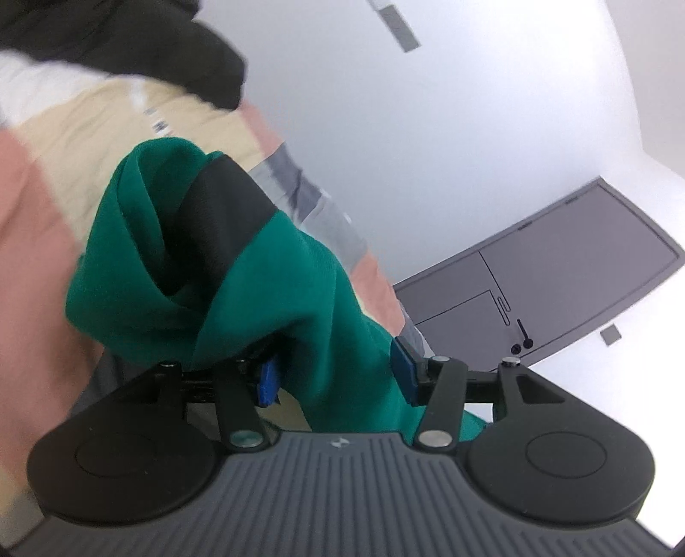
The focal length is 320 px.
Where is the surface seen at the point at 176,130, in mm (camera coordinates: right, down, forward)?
(-248, -206, 397)

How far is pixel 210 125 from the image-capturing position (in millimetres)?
497

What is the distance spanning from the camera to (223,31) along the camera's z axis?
125.5 centimetres

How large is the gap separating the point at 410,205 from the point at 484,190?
47.7cm

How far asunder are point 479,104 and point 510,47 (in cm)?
41.0

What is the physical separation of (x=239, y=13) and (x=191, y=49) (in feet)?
4.25

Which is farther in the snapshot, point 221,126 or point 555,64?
point 555,64

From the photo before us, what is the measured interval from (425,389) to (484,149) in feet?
6.07

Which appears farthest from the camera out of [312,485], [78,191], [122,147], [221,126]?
[221,126]

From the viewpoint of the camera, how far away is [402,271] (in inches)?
83.45

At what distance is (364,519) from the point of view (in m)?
0.04

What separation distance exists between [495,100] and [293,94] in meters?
1.12

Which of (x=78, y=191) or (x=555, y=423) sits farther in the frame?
(x=78, y=191)

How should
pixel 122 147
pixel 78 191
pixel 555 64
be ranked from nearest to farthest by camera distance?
pixel 78 191, pixel 122 147, pixel 555 64

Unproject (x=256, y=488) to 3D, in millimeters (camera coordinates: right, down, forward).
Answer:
(-16, 41, 46)

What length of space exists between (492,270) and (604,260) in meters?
0.71

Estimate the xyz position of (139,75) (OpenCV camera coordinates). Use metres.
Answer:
(-0.306, -0.293, 0.339)

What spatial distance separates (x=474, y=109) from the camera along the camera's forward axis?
1.48m

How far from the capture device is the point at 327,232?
2.358 ft

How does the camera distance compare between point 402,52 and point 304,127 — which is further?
point 304,127

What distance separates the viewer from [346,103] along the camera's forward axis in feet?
4.95

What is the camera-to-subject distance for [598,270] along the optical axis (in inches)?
50.71

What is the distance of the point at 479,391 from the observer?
91 millimetres
